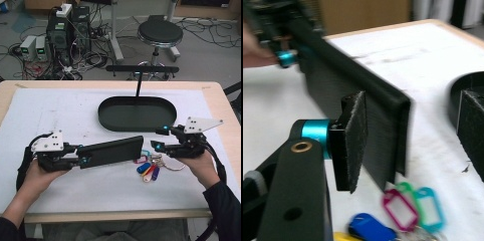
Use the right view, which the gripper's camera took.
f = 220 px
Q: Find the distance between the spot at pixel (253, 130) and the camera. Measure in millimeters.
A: 328 mm
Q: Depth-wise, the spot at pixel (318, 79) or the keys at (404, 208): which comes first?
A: the keys at (404, 208)
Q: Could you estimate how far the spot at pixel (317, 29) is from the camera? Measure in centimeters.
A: 27.5 cm
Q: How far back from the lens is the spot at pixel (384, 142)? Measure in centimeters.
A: 16.6 cm
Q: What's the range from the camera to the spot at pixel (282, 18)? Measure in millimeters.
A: 285 mm
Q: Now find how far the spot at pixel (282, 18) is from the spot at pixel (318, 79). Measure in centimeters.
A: 10.7 cm
